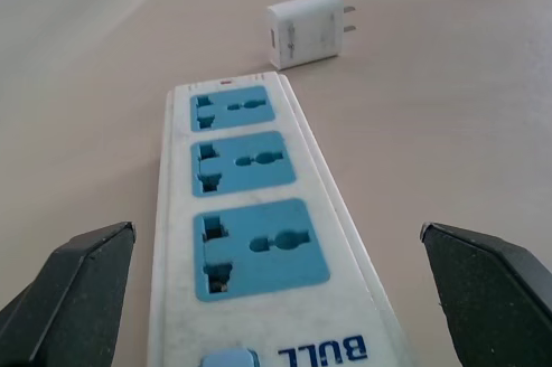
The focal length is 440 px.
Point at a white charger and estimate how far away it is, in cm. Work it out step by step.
Pixel: (306, 28)
Endpoints: (270, 39), (342, 20)
Size in the image = sqrt((342 - 270)**2 + (39 - 20)**2) = 74 px
Actual size ~ 4.6 cm
Distance = focal length * actual size / size in the image = 440 * 4.6 / 74 = 27.4 cm
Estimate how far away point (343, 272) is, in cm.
10.7
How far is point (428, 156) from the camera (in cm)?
18.7
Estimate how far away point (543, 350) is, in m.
0.064
